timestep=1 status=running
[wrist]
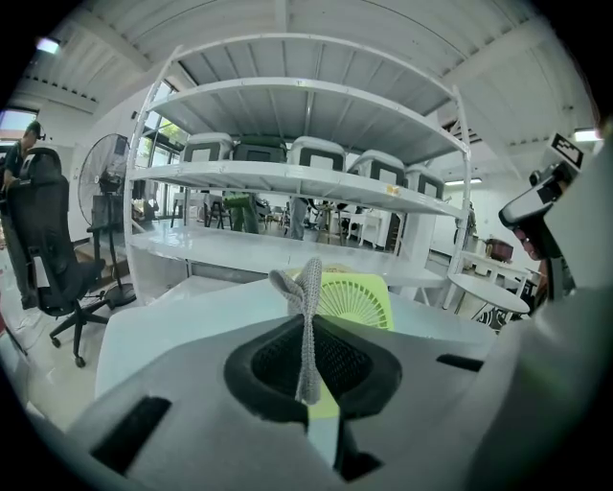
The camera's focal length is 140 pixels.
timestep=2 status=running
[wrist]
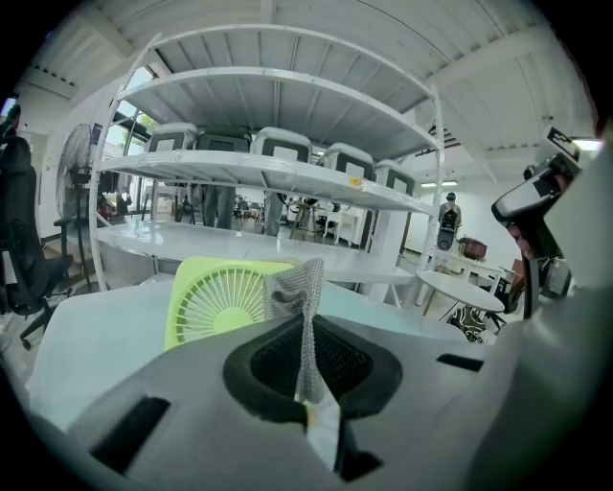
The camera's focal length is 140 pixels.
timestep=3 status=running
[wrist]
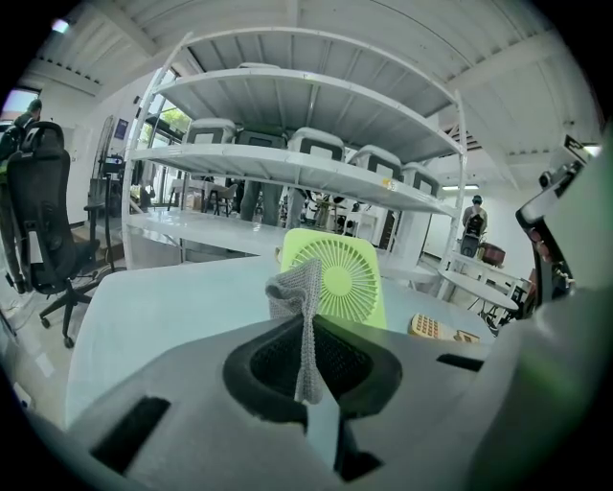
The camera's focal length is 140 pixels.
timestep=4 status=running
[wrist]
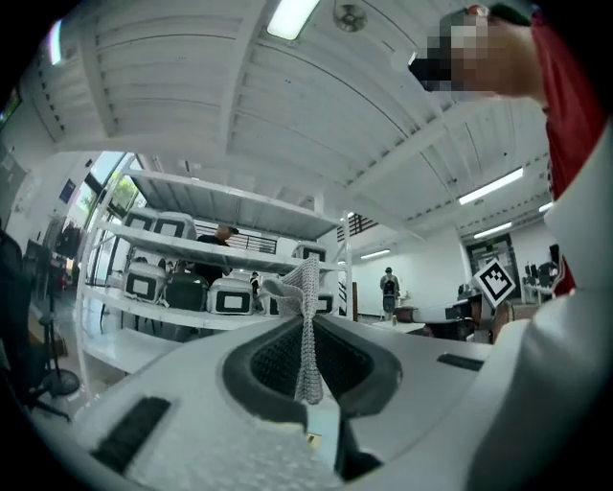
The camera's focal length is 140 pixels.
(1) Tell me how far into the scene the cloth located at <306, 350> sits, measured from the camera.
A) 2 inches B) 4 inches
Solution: B)
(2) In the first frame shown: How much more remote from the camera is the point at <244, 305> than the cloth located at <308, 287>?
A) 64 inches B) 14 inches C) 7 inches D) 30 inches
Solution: C)
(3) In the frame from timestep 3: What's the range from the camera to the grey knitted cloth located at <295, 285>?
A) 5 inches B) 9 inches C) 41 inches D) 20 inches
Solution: A)
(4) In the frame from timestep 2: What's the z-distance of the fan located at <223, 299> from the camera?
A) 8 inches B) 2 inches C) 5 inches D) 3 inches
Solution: C)
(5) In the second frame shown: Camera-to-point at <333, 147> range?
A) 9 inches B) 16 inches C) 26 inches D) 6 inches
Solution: C)
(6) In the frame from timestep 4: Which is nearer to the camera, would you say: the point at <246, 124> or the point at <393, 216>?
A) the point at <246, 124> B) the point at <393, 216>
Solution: A)
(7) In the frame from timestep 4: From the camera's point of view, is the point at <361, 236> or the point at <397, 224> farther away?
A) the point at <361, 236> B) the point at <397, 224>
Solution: A)
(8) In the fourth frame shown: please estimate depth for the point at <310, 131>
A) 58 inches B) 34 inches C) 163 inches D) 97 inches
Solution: A)
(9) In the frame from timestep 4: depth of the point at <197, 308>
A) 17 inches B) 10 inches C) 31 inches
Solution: C)
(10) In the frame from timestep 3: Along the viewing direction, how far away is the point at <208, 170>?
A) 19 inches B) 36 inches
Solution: B)
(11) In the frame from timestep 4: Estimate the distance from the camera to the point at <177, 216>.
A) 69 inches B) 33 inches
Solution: B)
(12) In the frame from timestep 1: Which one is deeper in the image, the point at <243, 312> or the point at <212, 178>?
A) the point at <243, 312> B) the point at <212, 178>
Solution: B)
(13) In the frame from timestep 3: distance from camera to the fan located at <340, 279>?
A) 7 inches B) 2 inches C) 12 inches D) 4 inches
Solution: A)
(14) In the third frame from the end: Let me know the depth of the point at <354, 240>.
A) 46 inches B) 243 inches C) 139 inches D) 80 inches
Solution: C)
